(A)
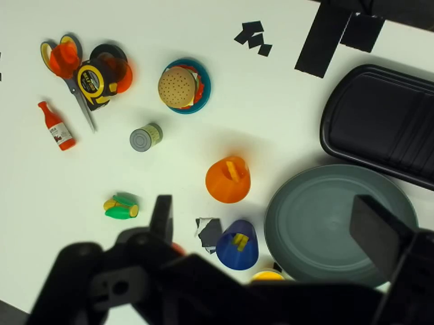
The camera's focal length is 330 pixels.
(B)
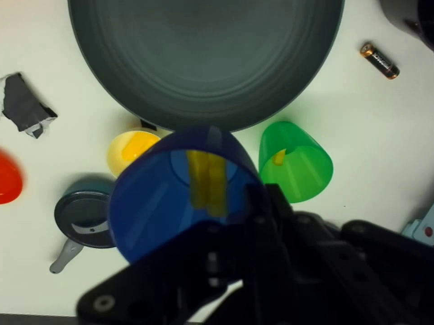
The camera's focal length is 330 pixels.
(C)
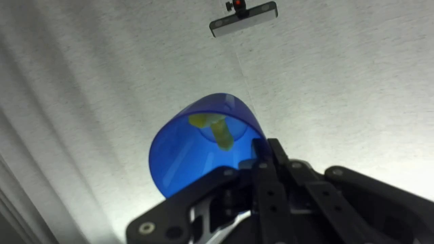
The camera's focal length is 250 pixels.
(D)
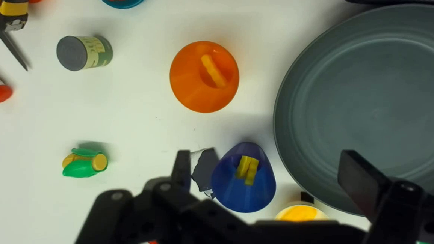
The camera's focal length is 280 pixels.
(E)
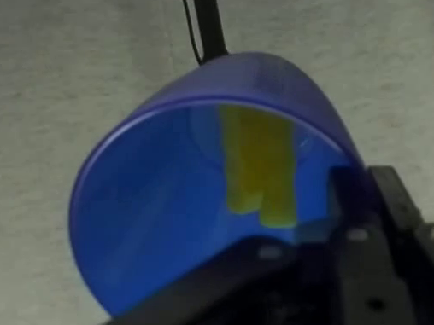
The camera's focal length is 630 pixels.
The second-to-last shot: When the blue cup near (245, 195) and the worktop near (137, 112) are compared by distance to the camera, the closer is the blue cup.
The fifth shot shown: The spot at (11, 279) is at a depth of 101.0 cm.
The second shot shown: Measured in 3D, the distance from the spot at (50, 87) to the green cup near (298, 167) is 30.9 cm.
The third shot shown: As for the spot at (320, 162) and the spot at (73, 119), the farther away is the spot at (73, 119).
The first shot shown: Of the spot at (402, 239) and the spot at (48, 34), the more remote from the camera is the spot at (48, 34).
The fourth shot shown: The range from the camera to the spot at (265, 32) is 35.2 cm.
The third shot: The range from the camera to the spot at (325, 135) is 90.6 cm.
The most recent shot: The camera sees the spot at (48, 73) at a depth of 104.6 cm.
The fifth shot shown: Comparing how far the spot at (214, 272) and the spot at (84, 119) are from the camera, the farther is the spot at (84, 119).
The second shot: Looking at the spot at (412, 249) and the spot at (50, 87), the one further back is the spot at (50, 87).
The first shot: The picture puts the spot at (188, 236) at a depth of 70.7 cm.
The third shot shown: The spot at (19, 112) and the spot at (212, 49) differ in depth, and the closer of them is the spot at (212, 49).
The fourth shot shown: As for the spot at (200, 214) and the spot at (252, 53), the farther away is the spot at (252, 53).
